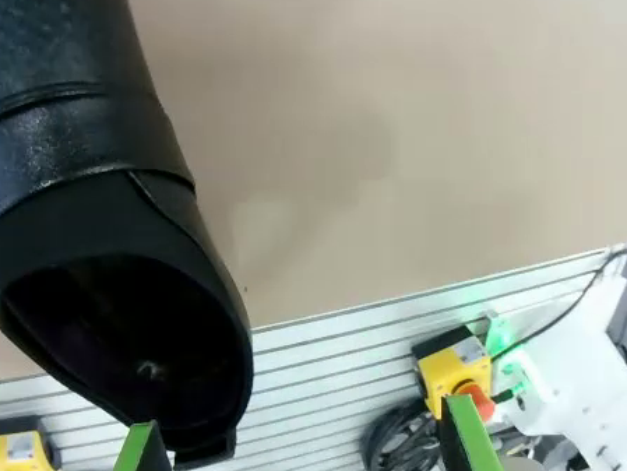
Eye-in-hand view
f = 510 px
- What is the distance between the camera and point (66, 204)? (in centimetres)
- Depth: 10.3 centimetres.
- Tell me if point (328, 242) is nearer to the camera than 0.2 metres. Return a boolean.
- false
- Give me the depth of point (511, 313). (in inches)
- About 23.1 inches from the camera.
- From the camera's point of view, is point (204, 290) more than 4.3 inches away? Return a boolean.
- true
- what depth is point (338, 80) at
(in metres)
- About 0.213 metres from the camera.
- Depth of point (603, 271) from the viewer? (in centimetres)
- It's about 60.5 centimetres away.
